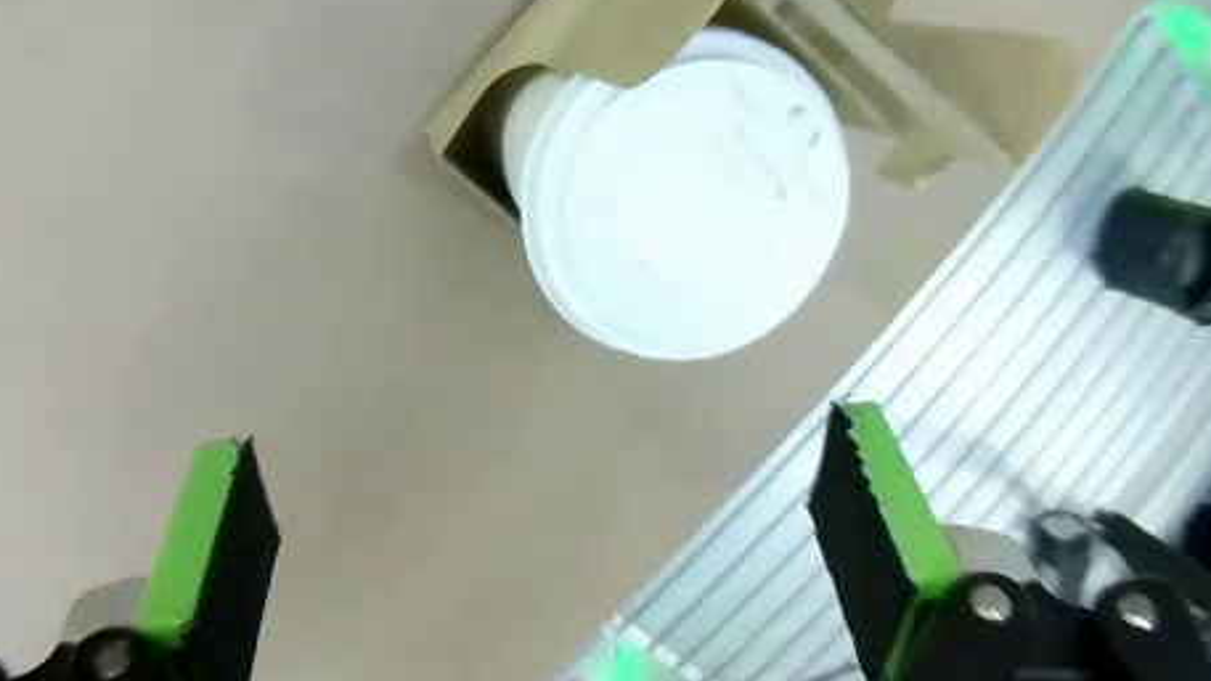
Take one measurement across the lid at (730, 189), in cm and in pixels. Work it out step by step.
Physical size ~ 8.8 cm
Opposite edges: (535, 274), (842, 141)
Size in the image = sqrt((842 - 535)**2 + (274 - 141)**2) = 335 px
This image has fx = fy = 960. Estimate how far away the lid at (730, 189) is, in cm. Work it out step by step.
Distance from the camera = focal length * physical size / size in the image = 960 * 8.8 / 335 = 25.2 cm
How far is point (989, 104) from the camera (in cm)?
22.9
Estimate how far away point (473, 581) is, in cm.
44.8
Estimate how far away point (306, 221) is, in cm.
40.9
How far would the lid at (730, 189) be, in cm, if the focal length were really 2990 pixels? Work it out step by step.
Distance from the camera = focal length * physical size / size in the image = 2990 * 8.8 / 335 = 78.5 cm
